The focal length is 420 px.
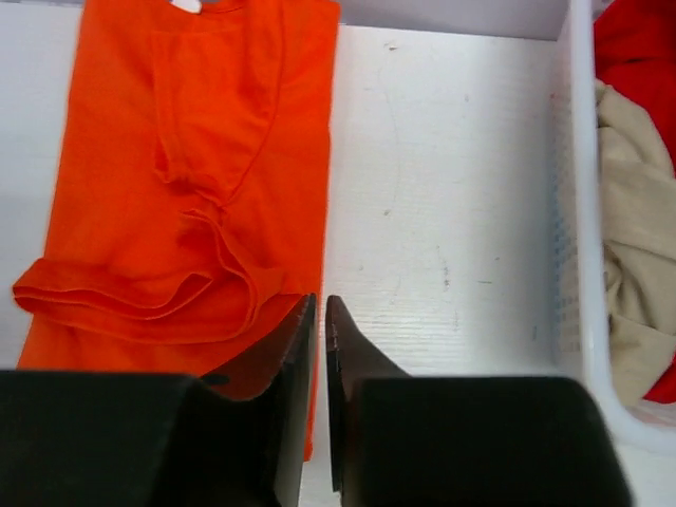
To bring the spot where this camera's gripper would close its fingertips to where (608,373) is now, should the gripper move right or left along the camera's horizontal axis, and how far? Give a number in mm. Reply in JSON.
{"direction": "right", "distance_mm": 149}

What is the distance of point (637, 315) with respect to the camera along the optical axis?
0.226 metres

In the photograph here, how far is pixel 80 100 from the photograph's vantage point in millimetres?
340

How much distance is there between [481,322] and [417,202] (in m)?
0.109

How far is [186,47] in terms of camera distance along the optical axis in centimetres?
35.0

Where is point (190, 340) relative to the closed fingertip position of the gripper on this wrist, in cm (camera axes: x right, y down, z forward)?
(-9.5, 3.9, 13.4)

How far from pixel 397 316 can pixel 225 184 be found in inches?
6.58

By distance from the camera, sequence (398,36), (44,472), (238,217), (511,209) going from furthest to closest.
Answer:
(398,36) > (511,209) > (238,217) > (44,472)

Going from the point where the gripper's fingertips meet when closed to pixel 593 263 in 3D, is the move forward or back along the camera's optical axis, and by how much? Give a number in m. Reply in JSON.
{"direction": "forward", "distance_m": 0.078}

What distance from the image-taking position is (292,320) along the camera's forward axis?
132 millimetres

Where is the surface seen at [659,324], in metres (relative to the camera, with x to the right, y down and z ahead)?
(0.175, 0.035, 0.223)

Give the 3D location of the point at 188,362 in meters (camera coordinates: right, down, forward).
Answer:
(-0.105, 0.072, 0.289)

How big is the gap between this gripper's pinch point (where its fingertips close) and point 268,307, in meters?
0.155

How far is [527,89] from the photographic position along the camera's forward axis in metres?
0.371

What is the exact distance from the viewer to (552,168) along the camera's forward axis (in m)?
0.343

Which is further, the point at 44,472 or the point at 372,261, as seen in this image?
the point at 372,261

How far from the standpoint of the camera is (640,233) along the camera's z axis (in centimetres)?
21.6

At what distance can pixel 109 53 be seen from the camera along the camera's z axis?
34.4 cm

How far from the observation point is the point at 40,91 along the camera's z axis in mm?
346

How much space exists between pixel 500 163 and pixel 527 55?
115 millimetres

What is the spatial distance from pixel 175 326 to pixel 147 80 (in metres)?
0.210

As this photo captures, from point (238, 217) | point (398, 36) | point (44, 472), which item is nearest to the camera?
point (44, 472)

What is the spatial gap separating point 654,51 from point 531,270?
0.186 metres

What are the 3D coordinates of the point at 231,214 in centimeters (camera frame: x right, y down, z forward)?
(-8.1, -3.4, 31.5)

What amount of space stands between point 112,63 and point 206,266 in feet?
0.650

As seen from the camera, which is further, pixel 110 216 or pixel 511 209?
pixel 511 209

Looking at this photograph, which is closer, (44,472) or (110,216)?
(44,472)
